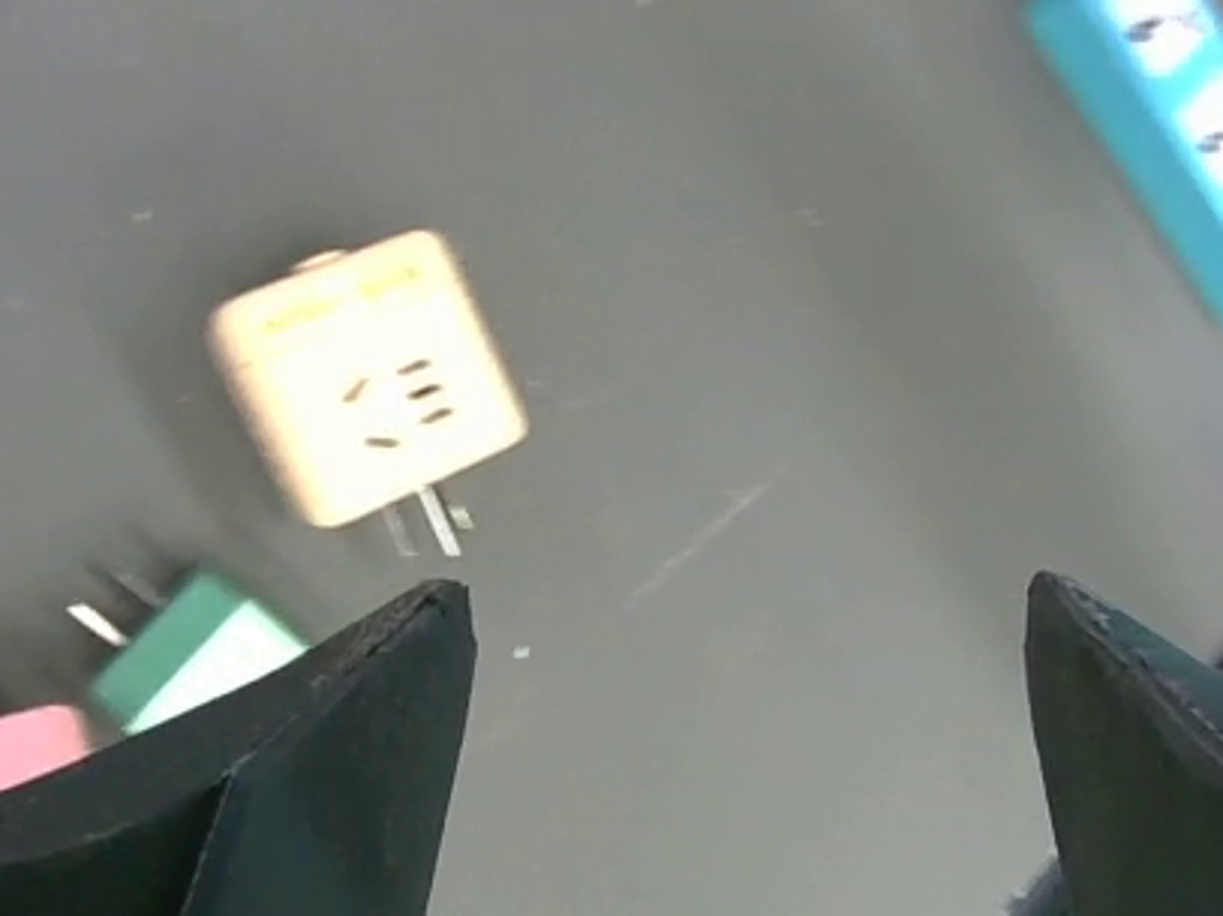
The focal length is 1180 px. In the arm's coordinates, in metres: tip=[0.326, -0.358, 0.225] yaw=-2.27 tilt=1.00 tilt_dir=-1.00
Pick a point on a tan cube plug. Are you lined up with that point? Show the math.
Tan cube plug: at (365, 370)
Spot straight below the gripper: (446, 565)
Gap right in the image ≈ -0.030 m
Gap up in the image ≈ 0.047 m
Image right, in the arm's axes = (cos(yaw), sin(yaw)) = (cos(-2.27), sin(-2.27)) = (-0.644, -0.765)
Image up, in the arm's axes = (-sin(yaw), cos(yaw)) = (0.765, -0.644)
Move = gap right × image right + gap up × image up = -0.030 × (-0.644, -0.765) + 0.047 × (0.765, -0.644) = (0.055, -0.007) m
Target = tip + move = (0.326, -0.358) + (0.055, -0.007) = (0.381, -0.365) m
Distance to move = √(0.055² + (-0.007)²) = 0.055 m
Lined up (within 0.02 m)? 0.055 ≥ 0.02, so no
